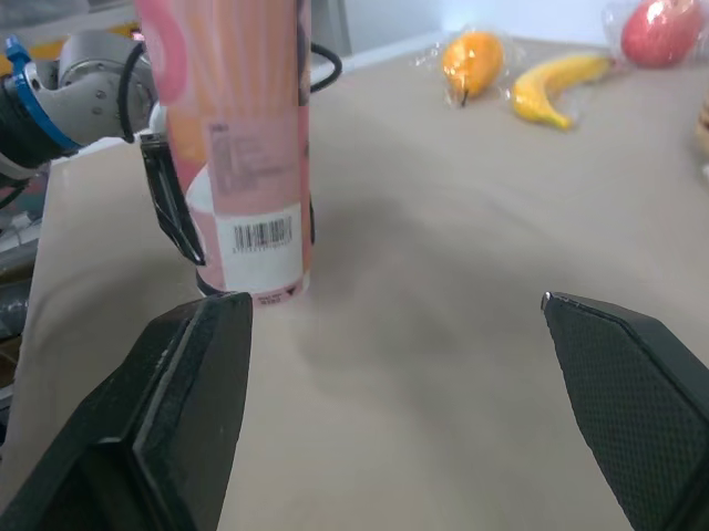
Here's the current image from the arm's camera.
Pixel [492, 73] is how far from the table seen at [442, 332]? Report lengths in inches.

They're about 15.0 in apart.

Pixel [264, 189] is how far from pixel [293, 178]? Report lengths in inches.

They're about 0.6 in apart.

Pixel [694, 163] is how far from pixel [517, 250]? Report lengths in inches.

They're about 7.1 in apart.

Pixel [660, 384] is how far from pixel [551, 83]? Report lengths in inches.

They're about 18.9 in apart.

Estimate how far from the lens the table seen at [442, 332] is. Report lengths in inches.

I'd estimate 9.7 in.

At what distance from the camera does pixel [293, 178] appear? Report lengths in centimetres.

Approximately 19.0 cm.

